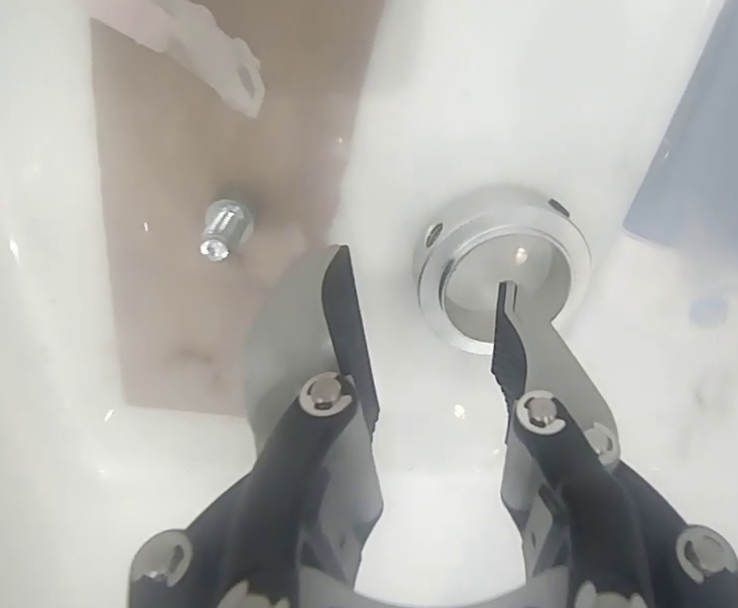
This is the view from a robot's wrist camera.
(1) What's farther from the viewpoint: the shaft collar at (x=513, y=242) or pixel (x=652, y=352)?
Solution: Pixel (x=652, y=352).
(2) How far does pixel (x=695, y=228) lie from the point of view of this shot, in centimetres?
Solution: 13.2 centimetres.
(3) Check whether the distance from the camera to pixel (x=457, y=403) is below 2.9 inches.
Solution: Nope.
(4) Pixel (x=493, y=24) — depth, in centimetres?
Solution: 10.7 centimetres.
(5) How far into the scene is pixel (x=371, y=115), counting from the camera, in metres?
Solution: 0.120 metres.
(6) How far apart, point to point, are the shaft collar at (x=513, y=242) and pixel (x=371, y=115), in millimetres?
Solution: 51 millimetres.
